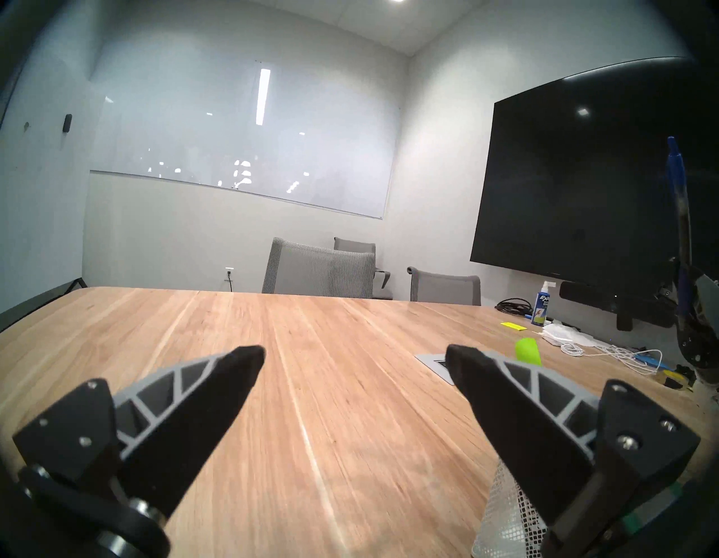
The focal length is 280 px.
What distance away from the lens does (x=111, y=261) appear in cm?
201.7

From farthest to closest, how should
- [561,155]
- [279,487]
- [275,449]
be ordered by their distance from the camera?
[561,155]
[275,449]
[279,487]

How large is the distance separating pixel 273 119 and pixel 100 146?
1.514 m

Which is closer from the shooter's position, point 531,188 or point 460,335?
point 460,335

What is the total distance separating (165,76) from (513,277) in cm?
306.5

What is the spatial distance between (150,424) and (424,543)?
236 mm

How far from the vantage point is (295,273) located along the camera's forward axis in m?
1.128

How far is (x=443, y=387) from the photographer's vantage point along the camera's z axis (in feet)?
1.453

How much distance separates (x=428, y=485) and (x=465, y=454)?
7.6 cm

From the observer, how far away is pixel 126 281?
6.853ft

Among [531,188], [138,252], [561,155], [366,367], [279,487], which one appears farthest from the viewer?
[138,252]

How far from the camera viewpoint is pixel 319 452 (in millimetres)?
265

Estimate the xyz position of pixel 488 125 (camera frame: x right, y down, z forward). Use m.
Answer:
(0.855, -0.981, 1.648)

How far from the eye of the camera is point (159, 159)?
2041mm

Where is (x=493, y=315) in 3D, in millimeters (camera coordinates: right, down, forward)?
(569, 162, 1110)

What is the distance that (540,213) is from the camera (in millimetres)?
1181

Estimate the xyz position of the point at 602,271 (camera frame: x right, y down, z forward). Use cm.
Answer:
(93.9, -2.0, 91.4)

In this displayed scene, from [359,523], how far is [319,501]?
38 millimetres

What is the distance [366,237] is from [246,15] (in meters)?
2.411

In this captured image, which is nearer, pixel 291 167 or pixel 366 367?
pixel 366 367

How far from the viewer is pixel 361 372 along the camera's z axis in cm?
45.5

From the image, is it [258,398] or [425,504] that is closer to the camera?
[425,504]

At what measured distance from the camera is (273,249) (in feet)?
3.664
